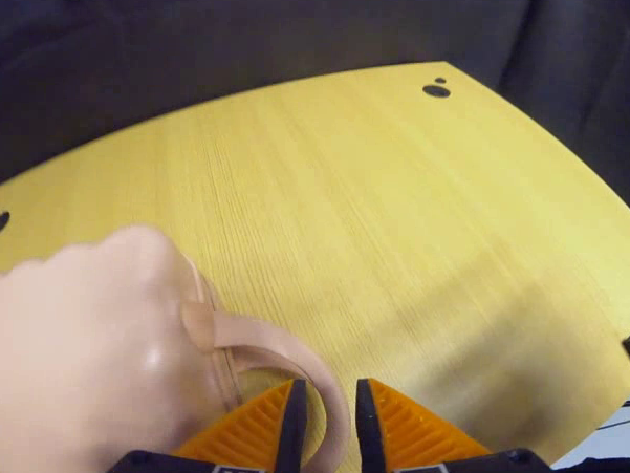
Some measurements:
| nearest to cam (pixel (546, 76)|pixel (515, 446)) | pixel (515, 446) |
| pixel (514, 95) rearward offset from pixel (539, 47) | 12.3 centimeters |
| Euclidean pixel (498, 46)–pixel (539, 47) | 8.6 centimeters |
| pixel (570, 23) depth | 35.1 centimeters |
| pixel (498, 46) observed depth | 45.8 centimeters |
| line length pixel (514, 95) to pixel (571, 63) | 16.2 centimeters |
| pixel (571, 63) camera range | 42.7 centimeters |
